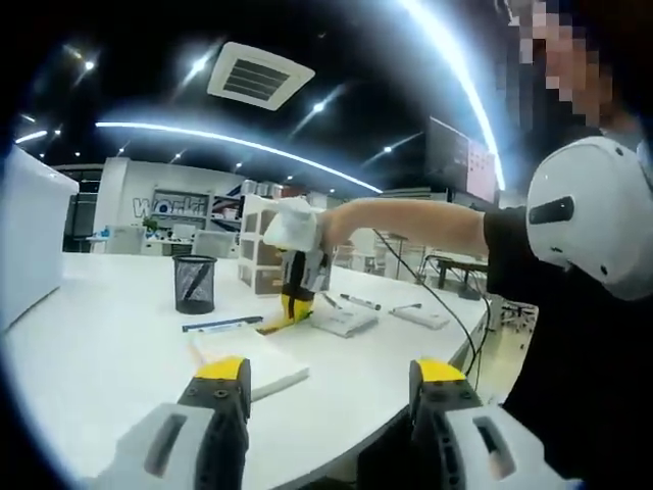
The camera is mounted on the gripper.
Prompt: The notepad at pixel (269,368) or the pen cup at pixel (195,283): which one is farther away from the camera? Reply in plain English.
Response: In terms of distance to the camera, between the notepad at pixel (269,368) and the pen cup at pixel (195,283) the larger belongs to the pen cup.

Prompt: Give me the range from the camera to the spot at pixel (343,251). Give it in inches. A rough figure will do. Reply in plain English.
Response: From where the picture was taken, the spot at pixel (343,251) is about 172 inches away.

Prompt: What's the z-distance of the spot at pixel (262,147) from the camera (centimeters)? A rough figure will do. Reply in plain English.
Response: The camera is separated from the spot at pixel (262,147) by 349 centimeters.

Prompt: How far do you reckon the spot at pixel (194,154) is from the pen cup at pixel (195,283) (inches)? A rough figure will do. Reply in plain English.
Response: The spot at pixel (194,154) and the pen cup at pixel (195,283) are 200 inches apart.

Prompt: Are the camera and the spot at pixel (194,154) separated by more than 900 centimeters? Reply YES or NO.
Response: NO

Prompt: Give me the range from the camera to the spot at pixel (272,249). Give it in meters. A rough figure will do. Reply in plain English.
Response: The estimated depth of the spot at pixel (272,249) from the camera is 0.49 meters.

